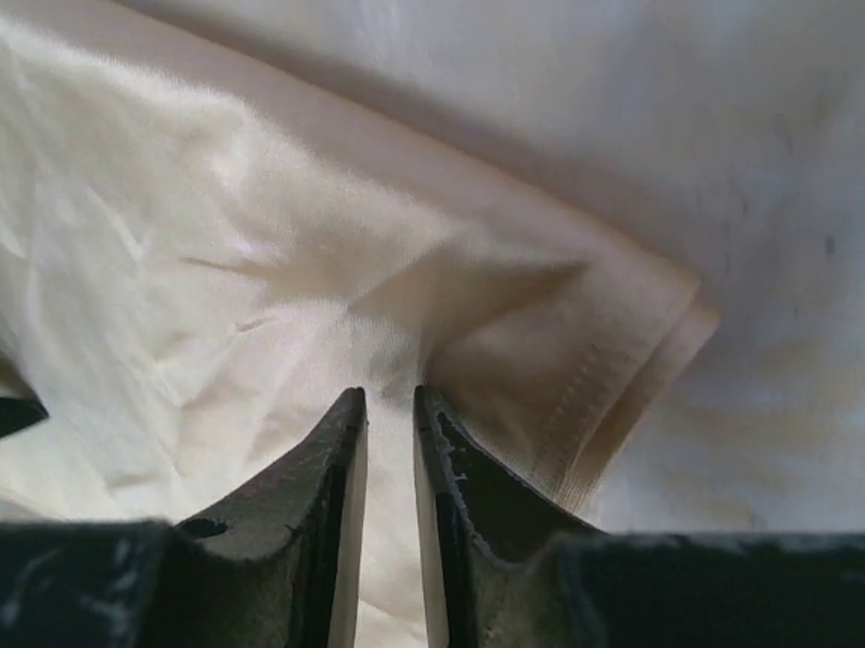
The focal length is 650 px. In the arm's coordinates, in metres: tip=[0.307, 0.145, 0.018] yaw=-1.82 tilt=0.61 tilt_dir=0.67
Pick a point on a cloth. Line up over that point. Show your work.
Cloth: pixel (189, 249)
Going straight down, the gripper lands at: (399, 391)
Gap right in the picture ≈ -0.060 m
Gap up in the picture ≈ 0.023 m
Picture right, in the arm's axes = (cos(yaw), sin(yaw)) = (cos(-1.82), sin(-1.82)) = (-0.247, -0.969)
Picture up, in the arm's axes = (-sin(yaw), cos(yaw)) = (0.969, -0.247)
Move = gap right · picture right + gap up · picture up = -0.060 · (-0.247, -0.969) + 0.023 · (0.969, -0.247) = (0.037, 0.052) m
New position = tip + move = (0.307, 0.145) + (0.037, 0.052) = (0.344, 0.197) m
Distance to move = √(0.037² + 0.052²) = 0.064 m
Already lined up (within 0.02 m)? 0.064 ≥ 0.02, so no
